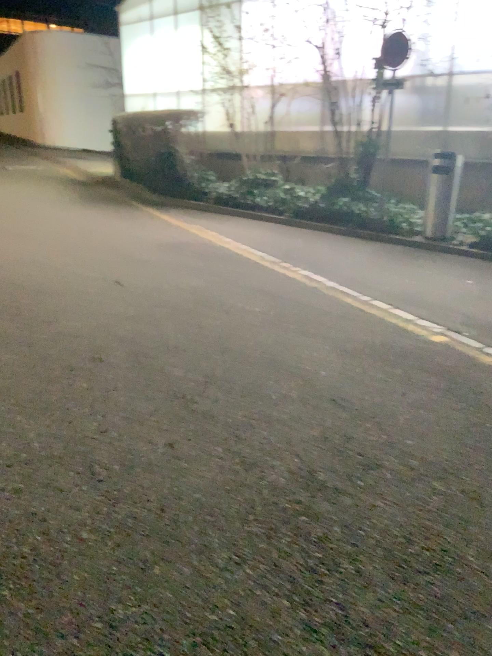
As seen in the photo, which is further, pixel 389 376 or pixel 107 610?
pixel 389 376

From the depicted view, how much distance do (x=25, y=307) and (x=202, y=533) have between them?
287 centimetres

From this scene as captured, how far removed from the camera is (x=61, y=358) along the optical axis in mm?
3455

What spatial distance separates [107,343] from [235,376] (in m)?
0.98

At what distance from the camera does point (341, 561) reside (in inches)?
76.5

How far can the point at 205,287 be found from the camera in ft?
16.2

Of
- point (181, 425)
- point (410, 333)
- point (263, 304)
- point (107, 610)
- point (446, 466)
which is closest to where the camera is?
point (107, 610)

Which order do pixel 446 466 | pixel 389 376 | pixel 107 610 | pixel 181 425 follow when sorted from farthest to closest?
pixel 389 376, pixel 181 425, pixel 446 466, pixel 107 610

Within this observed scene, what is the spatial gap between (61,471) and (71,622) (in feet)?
2.62

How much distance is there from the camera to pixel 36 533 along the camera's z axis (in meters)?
2.02

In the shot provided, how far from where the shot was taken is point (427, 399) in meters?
3.15

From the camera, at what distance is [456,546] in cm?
202

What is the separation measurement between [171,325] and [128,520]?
6.86 feet

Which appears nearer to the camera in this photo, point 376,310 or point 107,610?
point 107,610

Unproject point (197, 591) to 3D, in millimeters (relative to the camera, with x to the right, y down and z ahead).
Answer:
(-156, 890, 1791)

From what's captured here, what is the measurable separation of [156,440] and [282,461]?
0.61 m

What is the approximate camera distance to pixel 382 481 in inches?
94.1

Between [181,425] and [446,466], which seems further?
[181,425]

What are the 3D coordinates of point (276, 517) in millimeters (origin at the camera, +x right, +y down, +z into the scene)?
(125, 773, 2145)

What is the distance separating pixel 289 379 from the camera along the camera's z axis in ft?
10.9

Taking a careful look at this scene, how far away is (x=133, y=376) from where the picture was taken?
10.7ft

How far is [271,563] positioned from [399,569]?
45 cm

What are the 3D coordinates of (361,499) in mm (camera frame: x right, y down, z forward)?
(484, 744, 2270)
